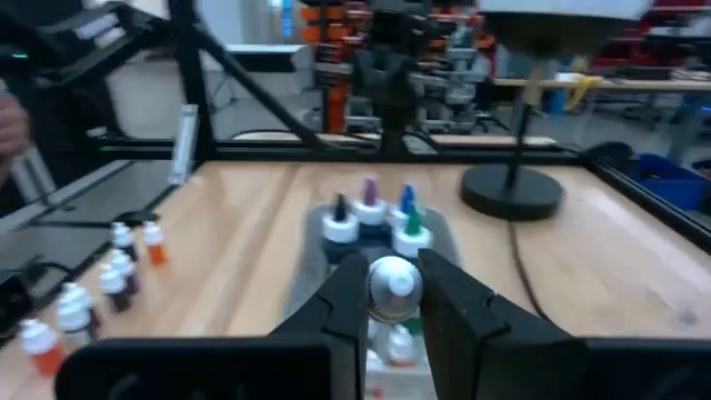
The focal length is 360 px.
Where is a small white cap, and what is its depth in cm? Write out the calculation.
Position in the image: (339, 229)
Edge pixels: (322, 228), (358, 228)
Size in pixels = 358 − 322 = 36 px
Real size ≈ 3.0 cm
Depth = focal length × real size / size in pixels = 360 × 3.0 / 36 = 30.0 cm
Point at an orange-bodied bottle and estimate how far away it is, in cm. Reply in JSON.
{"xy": [40, 342], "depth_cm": 27.1}
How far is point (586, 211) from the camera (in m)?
0.526
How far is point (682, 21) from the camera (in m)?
3.276
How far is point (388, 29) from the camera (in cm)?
46.7
